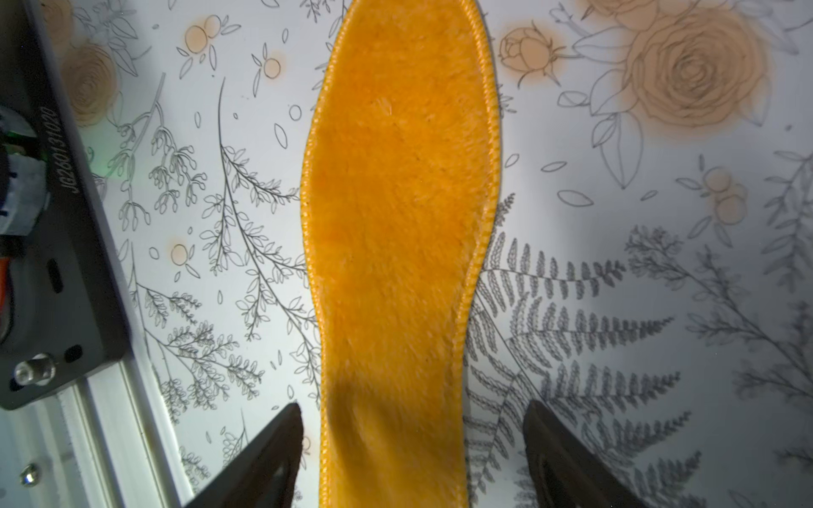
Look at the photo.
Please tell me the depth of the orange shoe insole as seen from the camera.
10.7 centimeters

